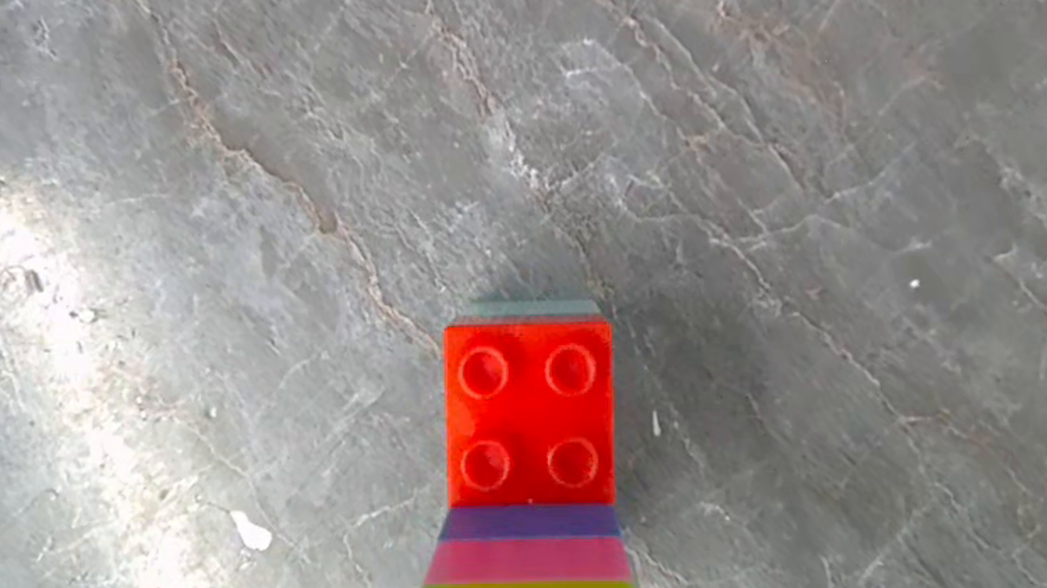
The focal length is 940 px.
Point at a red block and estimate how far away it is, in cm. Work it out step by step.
Location: (529, 378)
Endpoints: (447, 414), (613, 411)
Size in pixels = √((613 - 447)² + (414 - 411)²) = 166 px
Actual size ≈ 3.1 cm
Distance from the camera = focal length × actual size / size in pixels = 940 × 3.1 / 166 = 17.6 cm
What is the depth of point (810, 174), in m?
0.23
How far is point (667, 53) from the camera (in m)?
0.23
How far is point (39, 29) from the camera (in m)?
0.23
